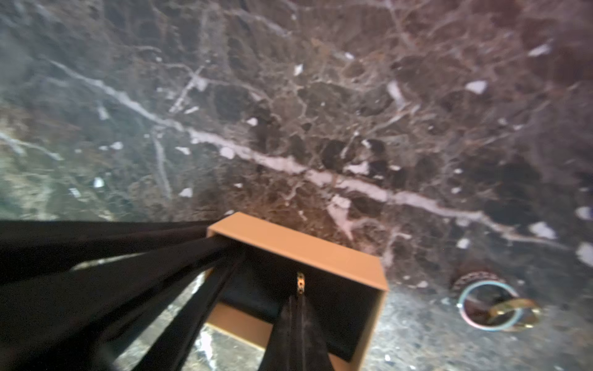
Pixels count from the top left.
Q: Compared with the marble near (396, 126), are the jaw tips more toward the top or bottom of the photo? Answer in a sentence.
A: The jaw tips are nearer the bottom of the photo than the marble near (396, 126).
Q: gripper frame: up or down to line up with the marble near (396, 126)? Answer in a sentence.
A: To aim directly at the marble near (396, 126), the end effector must shift, in its own frame, up.
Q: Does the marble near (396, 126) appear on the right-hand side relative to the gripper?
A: yes
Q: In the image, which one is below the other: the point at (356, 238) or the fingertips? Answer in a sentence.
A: In the image, the fingertips are below the point at (356, 238).
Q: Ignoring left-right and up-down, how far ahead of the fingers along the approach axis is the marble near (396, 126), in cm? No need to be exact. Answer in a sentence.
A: To be level with the marble near (396, 126), the gripper must still advance 3 centimeters.
